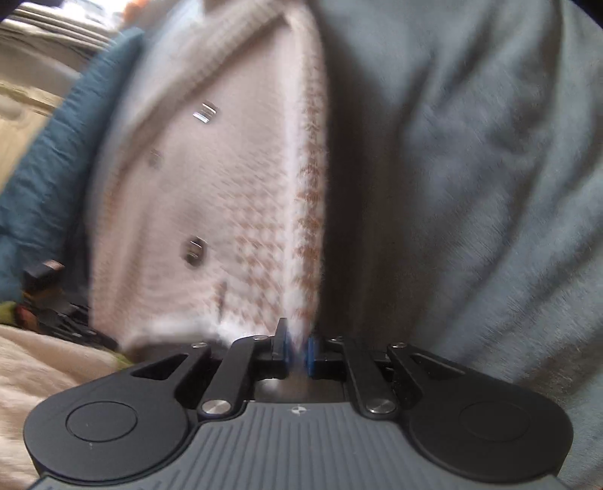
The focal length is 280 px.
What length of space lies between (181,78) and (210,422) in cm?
45.5

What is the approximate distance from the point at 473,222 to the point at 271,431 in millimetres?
155

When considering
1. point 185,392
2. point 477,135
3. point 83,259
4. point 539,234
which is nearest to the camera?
point 185,392

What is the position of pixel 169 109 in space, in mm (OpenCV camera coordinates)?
(-198, -229, 354)

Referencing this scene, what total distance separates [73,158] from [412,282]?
2.986 ft

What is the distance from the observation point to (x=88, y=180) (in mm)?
659

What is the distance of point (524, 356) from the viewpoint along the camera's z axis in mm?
115

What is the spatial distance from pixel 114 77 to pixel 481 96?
1.09 meters

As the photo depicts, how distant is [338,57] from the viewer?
215 millimetres

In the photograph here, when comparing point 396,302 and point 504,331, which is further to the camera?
point 396,302

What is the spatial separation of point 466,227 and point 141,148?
475mm

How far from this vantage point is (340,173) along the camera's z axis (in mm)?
201

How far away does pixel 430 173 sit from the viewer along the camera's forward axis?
16.1 cm

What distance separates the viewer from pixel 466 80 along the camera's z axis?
0.489ft

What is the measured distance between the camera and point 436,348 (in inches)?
5.82

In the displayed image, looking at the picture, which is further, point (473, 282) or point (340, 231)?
point (340, 231)

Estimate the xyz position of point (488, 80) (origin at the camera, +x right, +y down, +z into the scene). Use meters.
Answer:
(0.138, -0.130, 0.139)

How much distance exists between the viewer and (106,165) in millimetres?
572

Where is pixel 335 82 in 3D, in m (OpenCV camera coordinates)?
(0.032, -0.156, 0.213)

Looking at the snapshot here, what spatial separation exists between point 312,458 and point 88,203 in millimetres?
837

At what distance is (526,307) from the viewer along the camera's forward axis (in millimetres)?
119

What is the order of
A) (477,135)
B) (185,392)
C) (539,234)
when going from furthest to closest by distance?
1. (477,135)
2. (539,234)
3. (185,392)
